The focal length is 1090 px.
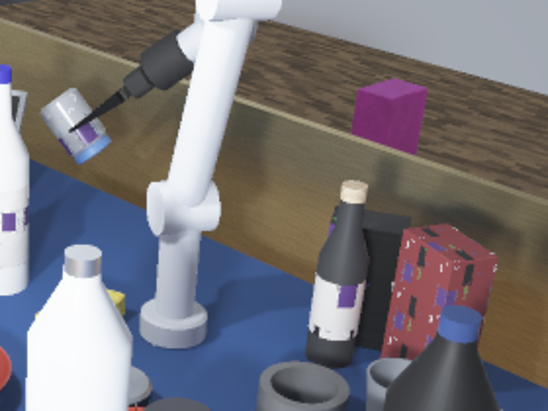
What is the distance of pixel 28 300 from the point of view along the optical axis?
142.3 cm

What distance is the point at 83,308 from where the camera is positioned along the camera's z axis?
2.824ft

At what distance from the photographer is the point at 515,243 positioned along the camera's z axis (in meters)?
1.553

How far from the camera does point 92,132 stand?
5.501 ft

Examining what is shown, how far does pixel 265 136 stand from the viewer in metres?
1.786

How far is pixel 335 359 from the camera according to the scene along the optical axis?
53.01 inches

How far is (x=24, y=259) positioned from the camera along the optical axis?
1.433m

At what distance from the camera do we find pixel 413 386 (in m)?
0.844
